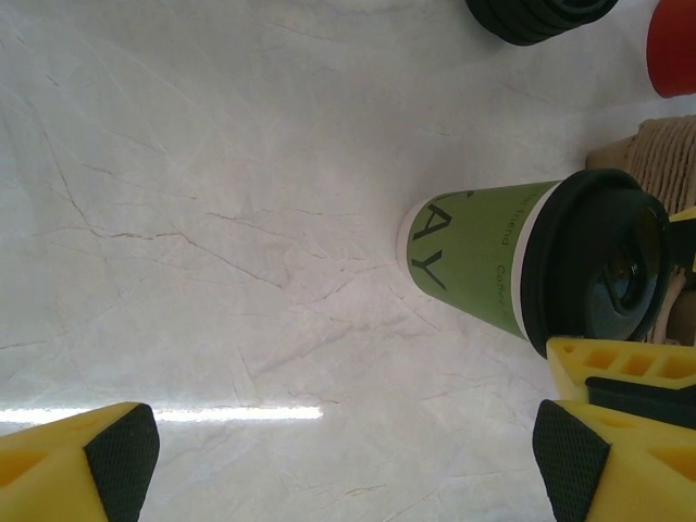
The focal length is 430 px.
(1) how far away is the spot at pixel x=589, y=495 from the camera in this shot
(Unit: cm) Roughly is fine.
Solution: About 7 cm
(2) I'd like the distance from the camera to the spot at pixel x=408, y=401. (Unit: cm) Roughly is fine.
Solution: About 29 cm
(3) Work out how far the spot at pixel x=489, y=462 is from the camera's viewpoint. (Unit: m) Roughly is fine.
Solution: About 0.35 m
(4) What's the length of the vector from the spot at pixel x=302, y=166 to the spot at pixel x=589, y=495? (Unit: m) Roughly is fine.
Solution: About 0.19 m
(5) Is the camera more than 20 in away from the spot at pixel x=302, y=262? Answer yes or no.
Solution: No
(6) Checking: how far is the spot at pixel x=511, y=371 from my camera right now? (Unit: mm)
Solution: About 345 mm
